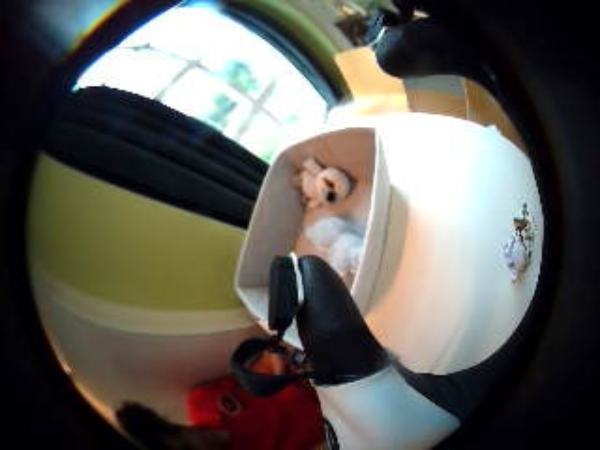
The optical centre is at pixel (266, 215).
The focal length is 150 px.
| the spot at pixel <233, 102> z distance from camera (cm) | 90.7 |
| camera range to the spot at pixel <385, 278> (cm) | 21.6 |
| the spot at pixel <248, 120>/the spot at pixel <184, 248> farther from lens | spot at pixel <248, 120> |
| the spot at pixel <190, 229> camera distance (cm) | 40.0 |
| the spot at pixel <257, 295> depth (from camera) (cm) | 30.6 |
| Euclidean the spot at pixel <360, 207>–the spot at pixel <257, 295> (cm) | 31.6 |
| the spot at pixel <248, 120> distance from the spot at pixel <385, 278> (cm) | 122.2 |
